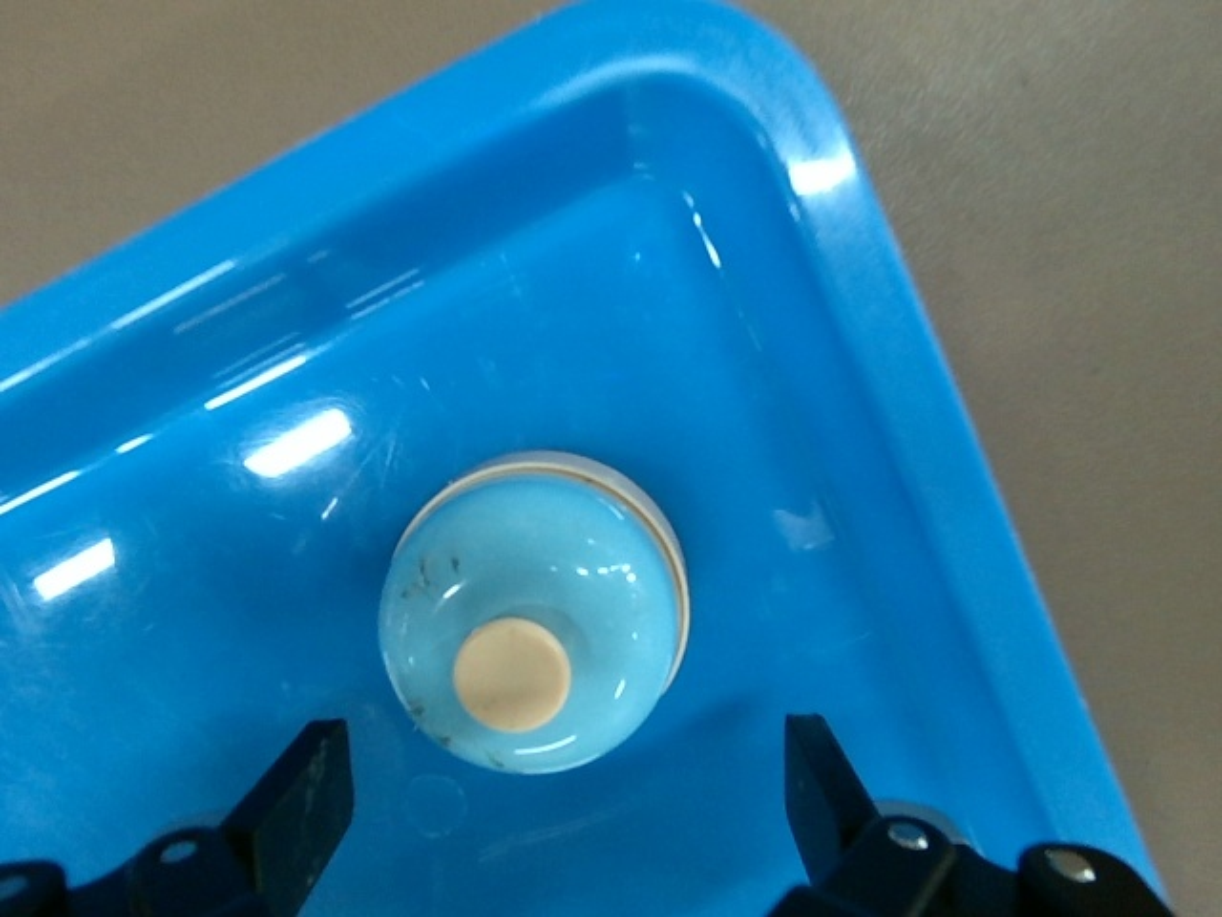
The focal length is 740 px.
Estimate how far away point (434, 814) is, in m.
0.176
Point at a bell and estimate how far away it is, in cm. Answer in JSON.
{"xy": [531, 623], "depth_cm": 12.8}
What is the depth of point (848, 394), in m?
0.132
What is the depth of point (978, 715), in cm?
14.5
